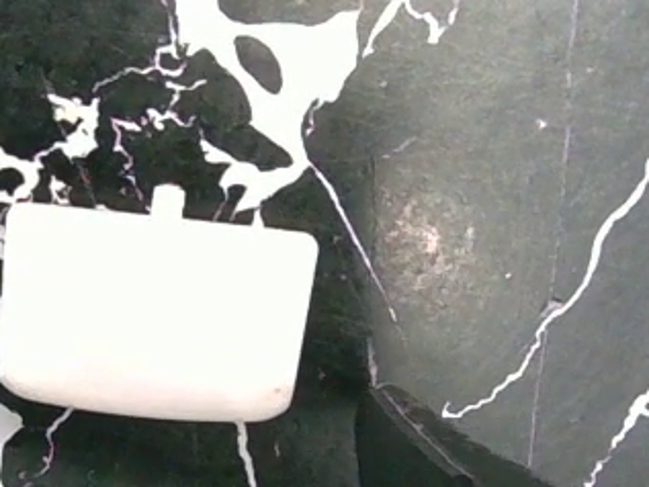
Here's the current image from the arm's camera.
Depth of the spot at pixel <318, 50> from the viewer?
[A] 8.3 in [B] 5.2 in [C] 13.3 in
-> [B]
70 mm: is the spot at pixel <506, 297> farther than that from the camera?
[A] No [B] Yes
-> [B]
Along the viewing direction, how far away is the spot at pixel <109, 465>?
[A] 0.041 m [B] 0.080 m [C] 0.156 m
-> [C]
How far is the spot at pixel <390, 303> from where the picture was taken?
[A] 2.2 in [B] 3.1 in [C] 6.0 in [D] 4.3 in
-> [C]
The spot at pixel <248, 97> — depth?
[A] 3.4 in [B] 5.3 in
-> [B]
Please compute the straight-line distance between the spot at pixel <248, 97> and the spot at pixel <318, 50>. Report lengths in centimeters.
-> 1.2 cm
